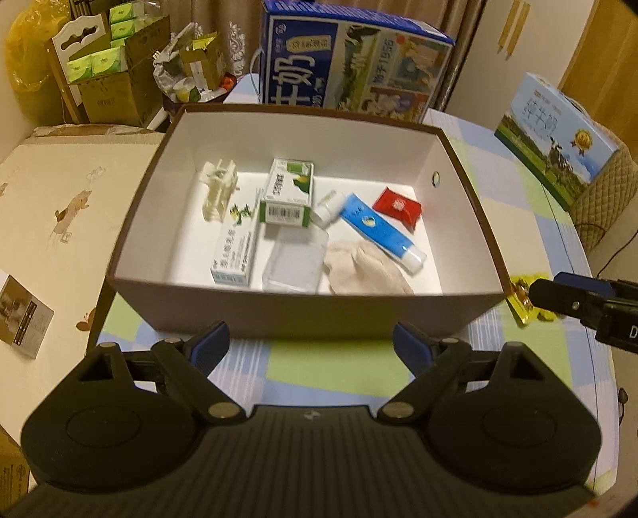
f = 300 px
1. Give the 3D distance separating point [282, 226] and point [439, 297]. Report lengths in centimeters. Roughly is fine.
approx. 22 centimeters
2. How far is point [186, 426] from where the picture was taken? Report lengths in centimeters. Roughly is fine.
approx. 5 centimeters
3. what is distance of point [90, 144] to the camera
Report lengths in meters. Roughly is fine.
approx. 0.84 meters
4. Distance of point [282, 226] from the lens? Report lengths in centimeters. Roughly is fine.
approx. 37 centimeters
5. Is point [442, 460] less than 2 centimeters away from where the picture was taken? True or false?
false
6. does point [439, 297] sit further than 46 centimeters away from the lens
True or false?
false
